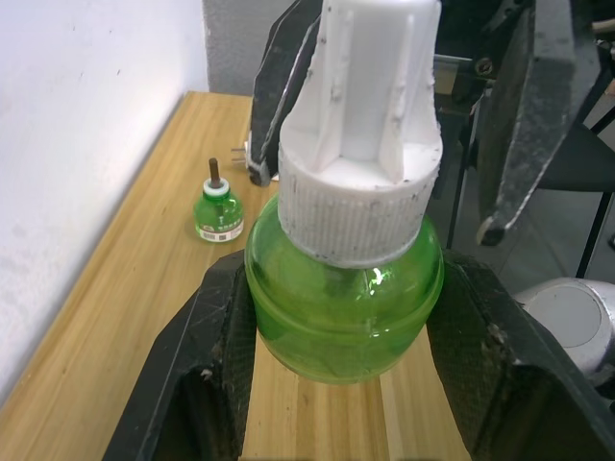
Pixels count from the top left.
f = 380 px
<question>Can you tell if the liquid bottle located at (343, 301) is closer to the camera than pixel (602, 287)? True or false?</question>
<answer>True</answer>
<question>How far off is pixel (89, 147) from whoever took this picture (meters)?</question>
<answer>0.322 m</answer>
<question>Report the depth value at pixel (401, 103). Answer in meters.</question>
<answer>0.054 m</answer>
<question>Need the closer of pixel (79, 95) and pixel (276, 426) to the camera.</question>
<answer>Pixel (276, 426)</answer>
<question>distance camera pixel (269, 222)
Answer in meters.</question>
<answer>0.074 m</answer>
<question>Along the viewing direction, how far away is pixel (363, 434) (meters)?</question>
<answer>0.236 m</answer>
